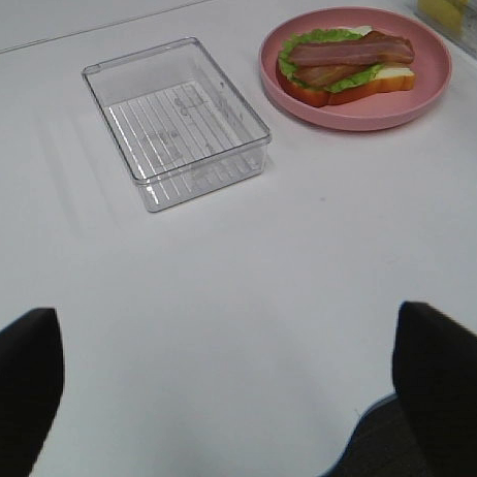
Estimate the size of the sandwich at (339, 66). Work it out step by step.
Physical size: about 14.6 cm
Opposite edges: (276, 70), (408, 63)
Apparent size = sqrt((408 - 276)^2 + (70 - 63)^2) = 132 px
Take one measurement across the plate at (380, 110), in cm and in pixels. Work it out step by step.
Physical size: about 20.4 cm
Opposite edges: (260, 69), (450, 69)
Apparent size = 450 - 260 = 190 px
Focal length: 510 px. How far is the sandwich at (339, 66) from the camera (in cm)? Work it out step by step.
Distance from the camera = focal length * physical size / apparent size = 510 * 14.6 / 132 = 56.4 cm
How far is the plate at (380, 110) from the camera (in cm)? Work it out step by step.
Distance from the camera = focal length * physical size / apparent size = 510 * 20.4 / 190 = 54.8 cm
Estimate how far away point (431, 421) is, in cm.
10.4
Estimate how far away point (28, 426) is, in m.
0.101
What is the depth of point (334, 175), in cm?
49.4
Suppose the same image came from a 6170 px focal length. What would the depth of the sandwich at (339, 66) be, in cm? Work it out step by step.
Distance from the camera = focal length * physical size / apparent size = 6170 * 14.6 / 132 = 682.4 cm
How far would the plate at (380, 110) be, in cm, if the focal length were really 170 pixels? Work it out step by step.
Distance from the camera = focal length * physical size / apparent size = 170 * 20.4 / 190 = 18.3 cm
